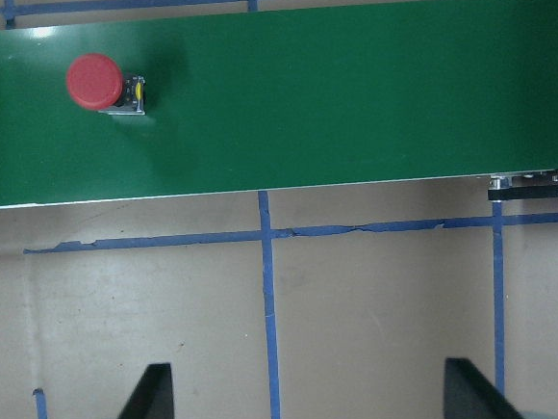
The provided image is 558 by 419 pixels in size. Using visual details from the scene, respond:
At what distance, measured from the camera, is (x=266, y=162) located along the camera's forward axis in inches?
14.89

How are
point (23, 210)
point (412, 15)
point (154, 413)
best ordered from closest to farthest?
point (154, 413) → point (412, 15) → point (23, 210)

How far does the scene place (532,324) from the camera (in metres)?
0.464

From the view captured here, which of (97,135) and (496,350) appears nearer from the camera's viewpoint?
(97,135)

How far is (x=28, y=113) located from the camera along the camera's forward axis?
377 mm

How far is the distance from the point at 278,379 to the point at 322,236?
0.158 metres

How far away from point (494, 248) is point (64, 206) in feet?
1.449

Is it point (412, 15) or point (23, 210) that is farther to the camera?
point (23, 210)

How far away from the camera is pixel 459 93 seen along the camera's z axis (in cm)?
37.6

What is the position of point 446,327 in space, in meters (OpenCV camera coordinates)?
(0.174, 0.123, 0.464)

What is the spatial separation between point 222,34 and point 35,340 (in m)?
0.361

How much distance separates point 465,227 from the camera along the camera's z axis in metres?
0.456

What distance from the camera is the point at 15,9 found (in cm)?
43.7

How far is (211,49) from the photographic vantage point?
0.372 m

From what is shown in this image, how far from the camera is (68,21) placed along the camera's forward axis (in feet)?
1.438

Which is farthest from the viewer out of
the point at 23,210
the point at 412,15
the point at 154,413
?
the point at 23,210

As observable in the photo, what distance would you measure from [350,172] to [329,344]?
0.191m

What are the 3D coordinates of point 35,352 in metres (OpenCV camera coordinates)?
(-0.254, 0.148, 0.461)

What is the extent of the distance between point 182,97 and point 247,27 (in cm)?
8.0

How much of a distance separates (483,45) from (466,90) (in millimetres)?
39

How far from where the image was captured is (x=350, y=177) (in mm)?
379

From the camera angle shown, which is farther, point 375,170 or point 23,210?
point 23,210

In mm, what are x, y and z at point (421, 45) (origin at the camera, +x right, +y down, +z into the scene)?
(120, -137, 372)
